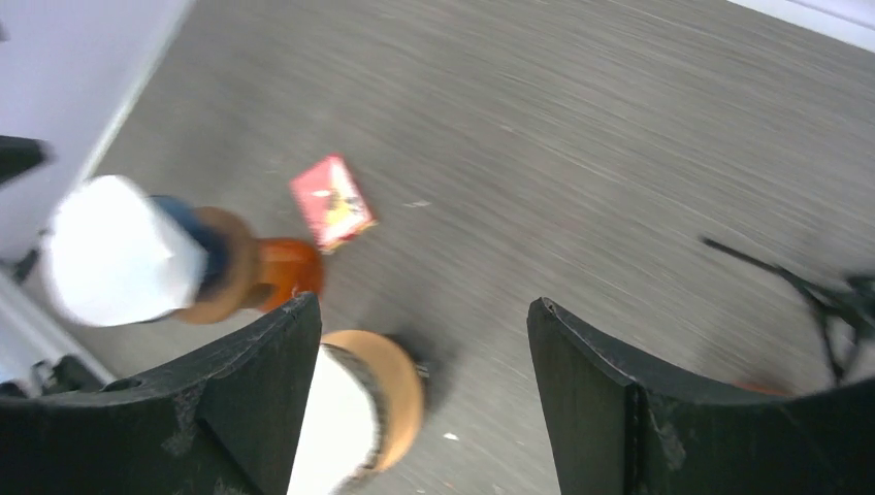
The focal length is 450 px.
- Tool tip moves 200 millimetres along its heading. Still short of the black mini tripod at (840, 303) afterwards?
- No
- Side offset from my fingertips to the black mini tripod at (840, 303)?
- Roughly 31.2 centimetres to the right.
